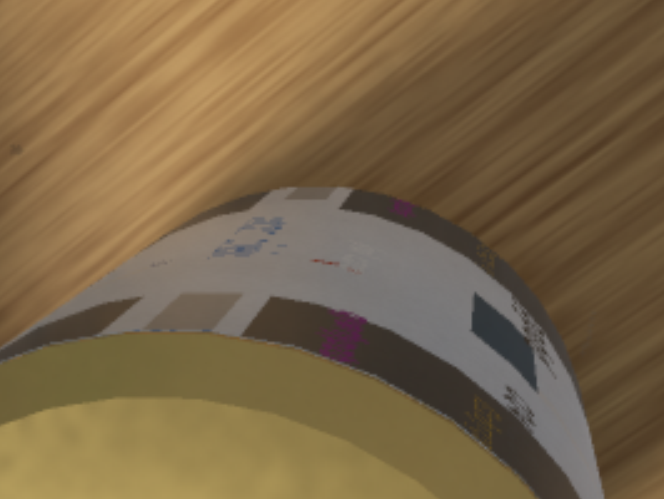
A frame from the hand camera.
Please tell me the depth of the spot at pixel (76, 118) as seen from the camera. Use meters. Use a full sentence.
The distance from the camera to the spot at pixel (76, 118) is 0.224 meters.
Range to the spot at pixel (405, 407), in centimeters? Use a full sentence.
From the lens, the spot at pixel (405, 407) is about 11.6 centimeters away.
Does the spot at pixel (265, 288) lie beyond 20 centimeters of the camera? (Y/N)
N
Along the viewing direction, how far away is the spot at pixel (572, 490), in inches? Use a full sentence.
Seen from the camera, the spot at pixel (572, 490) lies at a depth of 5.3 inches.
